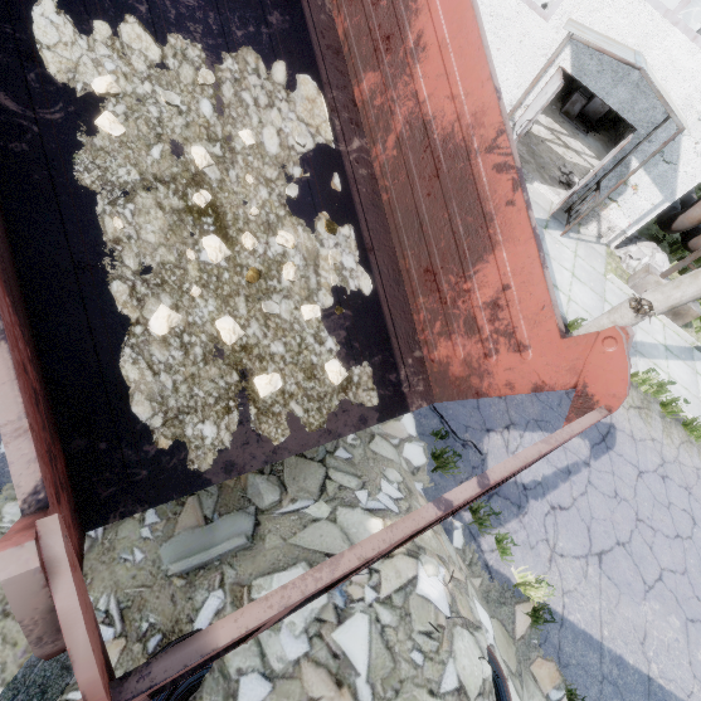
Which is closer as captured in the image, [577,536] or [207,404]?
[207,404]

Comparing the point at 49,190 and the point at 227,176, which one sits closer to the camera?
the point at 49,190

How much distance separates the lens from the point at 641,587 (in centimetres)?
575

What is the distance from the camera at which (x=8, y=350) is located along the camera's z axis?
1199 mm

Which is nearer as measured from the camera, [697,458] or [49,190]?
[49,190]

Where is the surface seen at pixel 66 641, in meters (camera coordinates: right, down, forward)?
(-0.63, 0.64, 0.86)

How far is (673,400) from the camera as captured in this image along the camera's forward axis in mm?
8259

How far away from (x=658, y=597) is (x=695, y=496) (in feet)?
8.68

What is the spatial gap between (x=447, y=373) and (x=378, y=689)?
254cm

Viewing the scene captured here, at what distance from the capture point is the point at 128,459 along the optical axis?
8.12 feet

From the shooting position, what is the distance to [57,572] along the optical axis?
2.84 ft

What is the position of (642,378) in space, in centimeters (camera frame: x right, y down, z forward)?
(610, 60, 845)

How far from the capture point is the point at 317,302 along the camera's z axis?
11.1 feet

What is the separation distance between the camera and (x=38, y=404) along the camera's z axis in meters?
1.59

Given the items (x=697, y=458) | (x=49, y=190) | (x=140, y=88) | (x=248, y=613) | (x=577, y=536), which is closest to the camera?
(x=248, y=613)

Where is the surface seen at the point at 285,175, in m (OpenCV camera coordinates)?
(-0.56, -1.48, 3.49)

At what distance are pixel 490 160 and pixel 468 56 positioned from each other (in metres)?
0.77

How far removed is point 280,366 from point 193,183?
1.49 m

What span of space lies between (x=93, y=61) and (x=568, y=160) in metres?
14.6

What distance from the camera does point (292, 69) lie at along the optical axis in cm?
374

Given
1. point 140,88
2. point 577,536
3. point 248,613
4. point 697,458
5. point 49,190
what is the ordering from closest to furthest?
point 248,613, point 49,190, point 140,88, point 577,536, point 697,458

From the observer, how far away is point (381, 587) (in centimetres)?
335

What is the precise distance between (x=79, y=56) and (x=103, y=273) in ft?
4.85
